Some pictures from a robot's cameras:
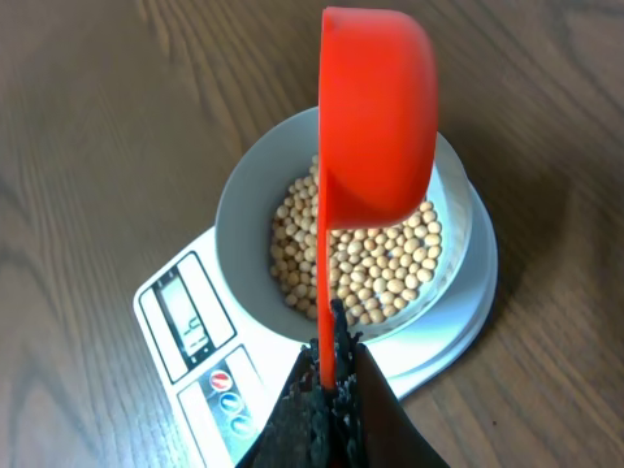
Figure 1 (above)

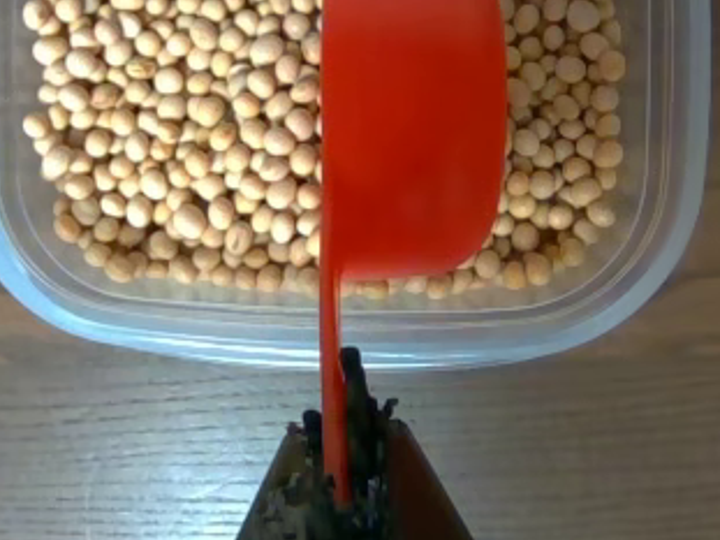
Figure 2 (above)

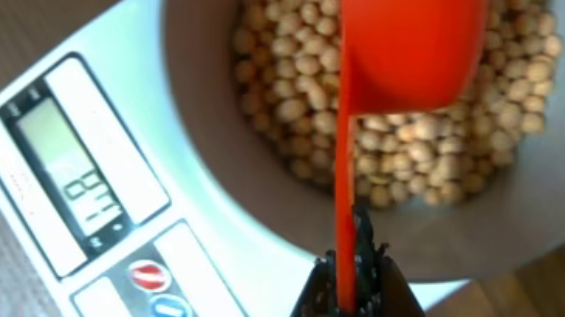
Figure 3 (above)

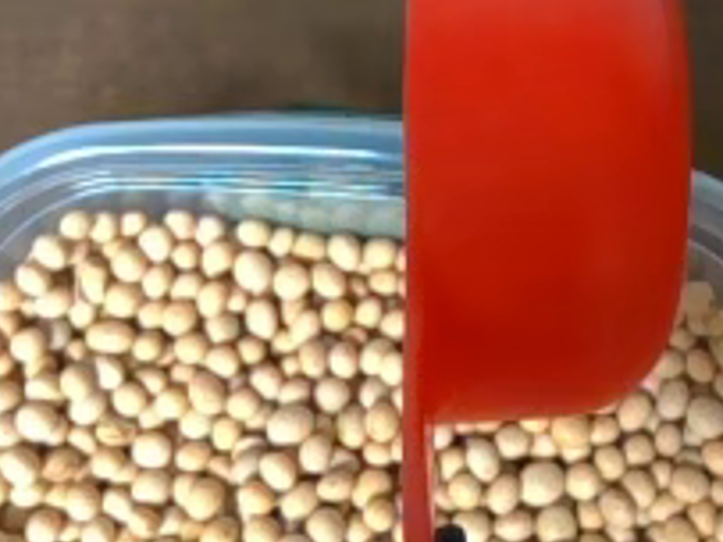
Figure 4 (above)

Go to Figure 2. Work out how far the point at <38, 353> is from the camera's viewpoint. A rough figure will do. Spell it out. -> twenty-four centimetres
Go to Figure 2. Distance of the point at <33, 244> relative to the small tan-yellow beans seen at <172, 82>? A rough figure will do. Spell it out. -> five centimetres
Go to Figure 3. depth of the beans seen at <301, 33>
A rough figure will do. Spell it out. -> fourteen centimetres
